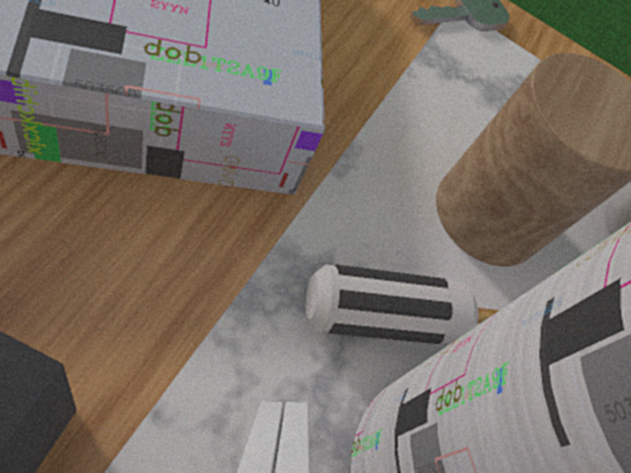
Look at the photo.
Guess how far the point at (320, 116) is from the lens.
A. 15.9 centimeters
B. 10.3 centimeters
A
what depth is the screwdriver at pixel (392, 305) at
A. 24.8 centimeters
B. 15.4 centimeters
B
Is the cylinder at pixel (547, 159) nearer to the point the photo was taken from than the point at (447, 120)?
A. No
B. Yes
B
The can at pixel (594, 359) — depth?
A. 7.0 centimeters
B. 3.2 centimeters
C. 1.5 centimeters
A
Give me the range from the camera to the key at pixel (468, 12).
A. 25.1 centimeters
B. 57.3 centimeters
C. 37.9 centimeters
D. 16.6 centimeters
A
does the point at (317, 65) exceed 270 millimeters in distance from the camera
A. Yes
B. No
B
